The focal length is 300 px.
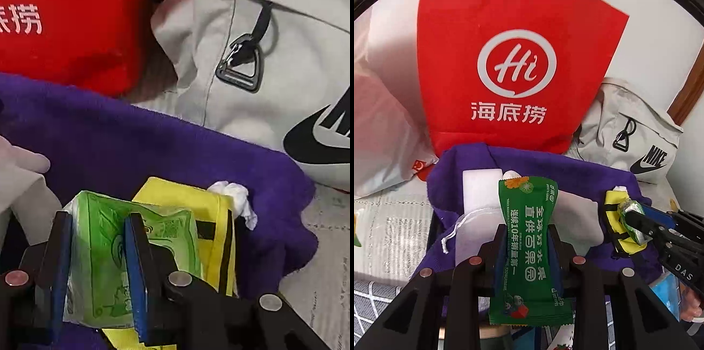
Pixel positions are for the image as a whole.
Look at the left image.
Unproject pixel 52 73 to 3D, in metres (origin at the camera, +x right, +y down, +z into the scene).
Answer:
(-0.104, -0.089, 0.233)

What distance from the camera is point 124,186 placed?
220 mm

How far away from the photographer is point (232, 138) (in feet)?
0.716

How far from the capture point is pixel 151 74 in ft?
0.967

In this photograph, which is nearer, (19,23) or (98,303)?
(98,303)

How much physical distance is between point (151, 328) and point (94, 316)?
0.043m

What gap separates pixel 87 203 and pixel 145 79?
209 mm

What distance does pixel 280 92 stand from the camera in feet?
0.635

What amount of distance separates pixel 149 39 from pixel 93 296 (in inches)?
9.42

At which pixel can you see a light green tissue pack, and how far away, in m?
(107,252), 0.108 m

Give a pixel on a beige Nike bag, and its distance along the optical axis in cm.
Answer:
(335, 67), 17.5 cm

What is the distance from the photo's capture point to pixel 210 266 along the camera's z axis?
0.171m

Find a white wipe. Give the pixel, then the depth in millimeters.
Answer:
(0, 174), 138 millimeters

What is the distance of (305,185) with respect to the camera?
218 mm

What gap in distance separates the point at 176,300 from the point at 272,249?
0.121m

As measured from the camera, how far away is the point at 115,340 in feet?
0.450

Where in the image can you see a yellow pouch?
(194, 208)

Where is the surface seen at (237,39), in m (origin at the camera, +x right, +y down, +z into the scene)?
(0.047, -0.091, 0.190)

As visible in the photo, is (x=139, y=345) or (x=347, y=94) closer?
(x=139, y=345)

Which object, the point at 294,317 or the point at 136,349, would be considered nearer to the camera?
the point at 294,317

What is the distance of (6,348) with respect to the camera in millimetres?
47
